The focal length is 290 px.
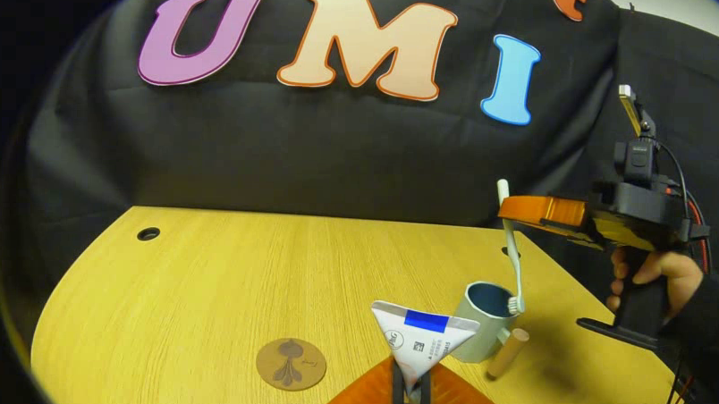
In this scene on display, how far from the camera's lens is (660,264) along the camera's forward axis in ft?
0.435

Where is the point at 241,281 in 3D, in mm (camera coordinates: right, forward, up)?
(-185, 398, -129)

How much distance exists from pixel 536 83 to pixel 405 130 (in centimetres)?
38.5

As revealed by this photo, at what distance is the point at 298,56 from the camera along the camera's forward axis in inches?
19.83

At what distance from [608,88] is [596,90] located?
55 millimetres

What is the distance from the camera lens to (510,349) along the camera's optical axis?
0.226m

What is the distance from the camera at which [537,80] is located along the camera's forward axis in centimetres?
58.4

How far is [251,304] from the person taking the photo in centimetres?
35.5

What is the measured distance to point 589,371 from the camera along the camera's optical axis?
0.262m

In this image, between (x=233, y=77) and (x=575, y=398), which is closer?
(x=575, y=398)

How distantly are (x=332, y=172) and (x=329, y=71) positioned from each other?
0.249 metres

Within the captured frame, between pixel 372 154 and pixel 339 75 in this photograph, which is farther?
pixel 372 154

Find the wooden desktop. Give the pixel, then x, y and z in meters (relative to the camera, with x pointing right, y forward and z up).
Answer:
(220,293), at (-0.209, 0.365, -0.139)

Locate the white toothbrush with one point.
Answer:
[512,253]

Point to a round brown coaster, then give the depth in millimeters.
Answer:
[291,363], 266 millimeters

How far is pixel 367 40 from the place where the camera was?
1.691 feet

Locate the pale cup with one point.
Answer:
(484, 317)

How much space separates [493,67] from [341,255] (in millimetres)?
606

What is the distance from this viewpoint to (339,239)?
1.892 ft

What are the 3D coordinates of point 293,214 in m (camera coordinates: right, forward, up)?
(-0.153, 0.653, -0.028)

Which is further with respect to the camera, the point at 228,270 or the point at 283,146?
the point at 283,146

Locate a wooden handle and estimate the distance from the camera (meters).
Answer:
(506, 353), 0.229 meters

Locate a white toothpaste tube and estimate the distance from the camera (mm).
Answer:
[421, 339], 116 mm
